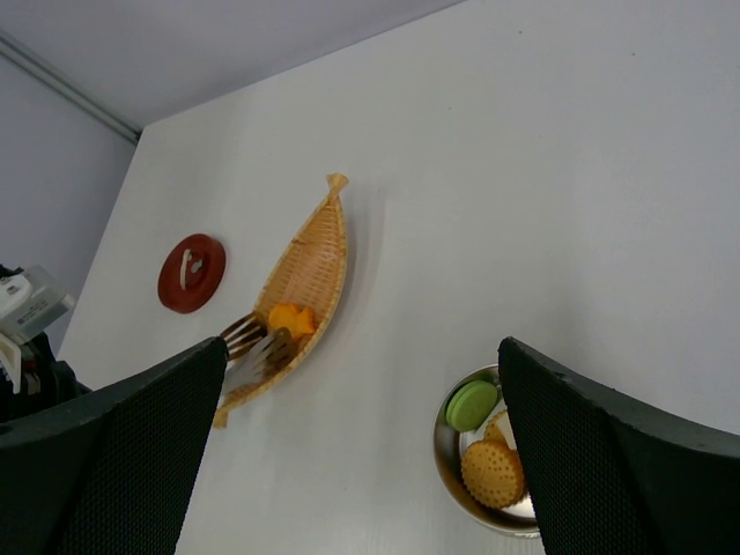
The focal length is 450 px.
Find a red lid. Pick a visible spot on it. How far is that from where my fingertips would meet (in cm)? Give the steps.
Where the fingertips would meet: at (358, 343), depth ≈ 14.9 cm
Red lid: at (191, 274), depth ≈ 61.3 cm
Ahead = object depth - fingertip depth = 61.3 - 14.9 = 46.4 cm
Right of the fingertips ≈ -23.9 cm
Down from the fingertips ≈ -3.0 cm
Straight-line distance = sqrt(ahead^2 + right^2 + down^2) = sqrt(46.4^2 + (-23.9)^2 + (-3.0)^2) = 52.3 cm
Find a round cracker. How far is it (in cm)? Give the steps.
Position in the image: (491, 467)
Edges: (492, 442), (492, 508)
Apparent size = 508 - 442 = 66 px
Physical size ≈ 4.6 cm
Depth = focal length * physical size / apparent size = 450 * 4.6 / 66 = 31.4 cm
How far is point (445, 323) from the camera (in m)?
0.417
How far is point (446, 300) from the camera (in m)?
0.425
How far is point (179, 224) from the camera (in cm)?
71.1
